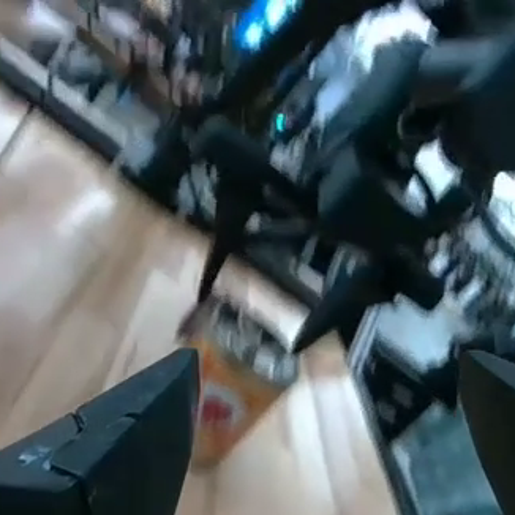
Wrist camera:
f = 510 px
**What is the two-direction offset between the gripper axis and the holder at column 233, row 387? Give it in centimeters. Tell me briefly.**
Approximately 4.4 cm left and 12.3 cm down.

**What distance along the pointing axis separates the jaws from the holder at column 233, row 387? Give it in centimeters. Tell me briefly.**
That'd be 20.1 cm.

